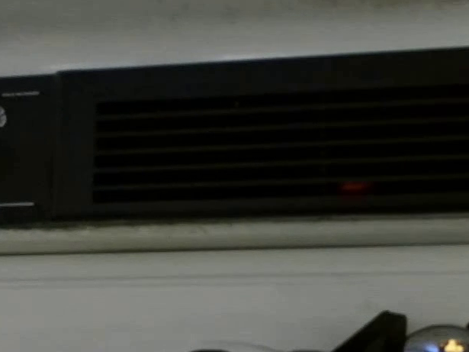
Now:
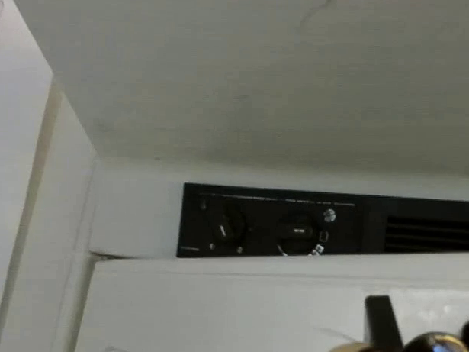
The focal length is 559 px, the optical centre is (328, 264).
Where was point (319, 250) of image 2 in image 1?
out of view
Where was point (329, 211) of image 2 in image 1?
out of view
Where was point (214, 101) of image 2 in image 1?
out of view
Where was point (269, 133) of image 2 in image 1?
out of view
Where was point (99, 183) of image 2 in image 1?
out of view
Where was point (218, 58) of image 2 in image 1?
out of view
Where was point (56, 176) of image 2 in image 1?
out of view
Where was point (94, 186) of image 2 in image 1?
out of view
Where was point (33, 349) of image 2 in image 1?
out of view
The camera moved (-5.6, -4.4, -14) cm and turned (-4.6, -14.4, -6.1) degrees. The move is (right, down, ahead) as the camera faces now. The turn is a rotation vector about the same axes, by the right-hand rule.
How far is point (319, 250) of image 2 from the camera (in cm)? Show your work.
Same point in image 1: out of view, so can't triangulate
Depth by eye ≈ 34.5 cm
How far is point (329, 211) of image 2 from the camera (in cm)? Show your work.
Same point in image 1: out of view, so can't triangulate
Depth by eye ≈ 34.3 cm
